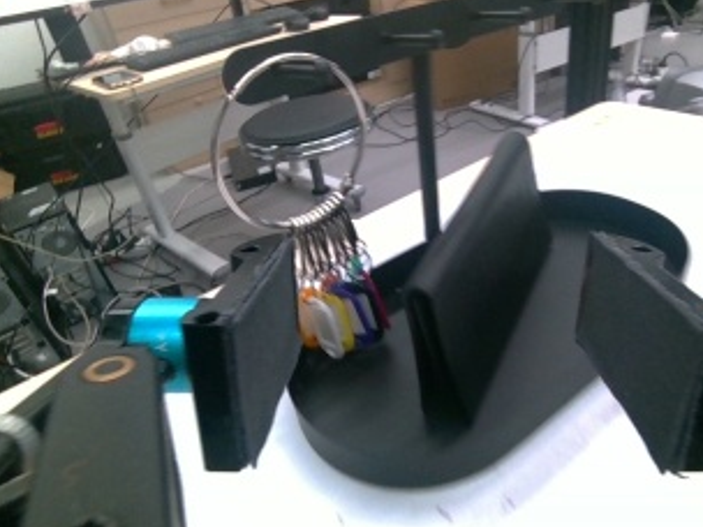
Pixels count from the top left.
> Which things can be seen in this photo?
In view are a metal ring of colourful key tags, a black stand with a tray-like base, black gripper jaws, a stool, desks, a keyboard and many cables.
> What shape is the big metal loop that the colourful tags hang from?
It is a round, open ring.
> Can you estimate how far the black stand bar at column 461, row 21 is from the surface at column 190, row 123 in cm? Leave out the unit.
159.1
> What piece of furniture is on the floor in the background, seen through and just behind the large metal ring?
A round black stool
